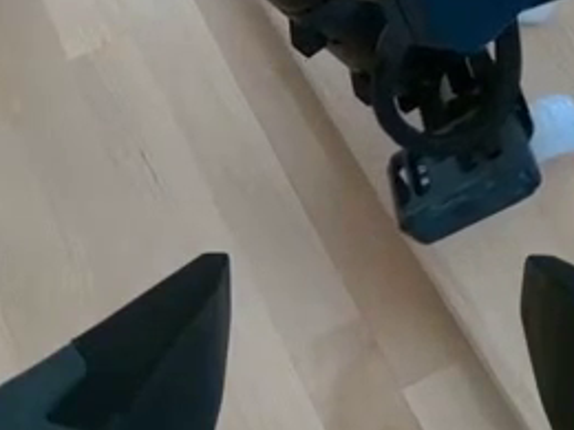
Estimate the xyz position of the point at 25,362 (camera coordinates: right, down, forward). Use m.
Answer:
(-0.150, 0.085, 0.418)

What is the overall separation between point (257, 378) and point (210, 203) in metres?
0.109

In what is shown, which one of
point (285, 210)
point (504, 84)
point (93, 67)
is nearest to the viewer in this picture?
point (504, 84)

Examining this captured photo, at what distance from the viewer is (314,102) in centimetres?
46.0

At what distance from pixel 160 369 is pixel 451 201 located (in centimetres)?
20.5

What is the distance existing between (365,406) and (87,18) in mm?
316

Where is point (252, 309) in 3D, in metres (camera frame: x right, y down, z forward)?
(-0.020, 0.055, 0.421)

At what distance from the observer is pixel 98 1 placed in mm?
492

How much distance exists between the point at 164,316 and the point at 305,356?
33.7 cm

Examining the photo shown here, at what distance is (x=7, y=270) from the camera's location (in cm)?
43.6

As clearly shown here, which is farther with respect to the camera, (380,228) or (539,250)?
(380,228)

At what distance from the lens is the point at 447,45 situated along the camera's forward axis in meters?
0.187

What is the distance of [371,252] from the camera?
0.428 metres

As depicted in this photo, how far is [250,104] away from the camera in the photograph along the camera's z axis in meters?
0.462

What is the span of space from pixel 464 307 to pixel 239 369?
13.2 centimetres

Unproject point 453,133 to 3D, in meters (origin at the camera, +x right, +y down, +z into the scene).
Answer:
(0.063, -0.031, 0.267)

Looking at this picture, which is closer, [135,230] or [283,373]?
[283,373]

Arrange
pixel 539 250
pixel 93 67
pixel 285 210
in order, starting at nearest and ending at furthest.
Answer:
pixel 539 250 → pixel 285 210 → pixel 93 67

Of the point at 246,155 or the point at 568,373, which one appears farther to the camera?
the point at 246,155

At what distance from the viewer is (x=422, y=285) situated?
1.379 ft

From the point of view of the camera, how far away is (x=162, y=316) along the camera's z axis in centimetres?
8.3

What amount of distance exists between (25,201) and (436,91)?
0.923 feet

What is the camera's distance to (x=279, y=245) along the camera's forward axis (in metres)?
0.432
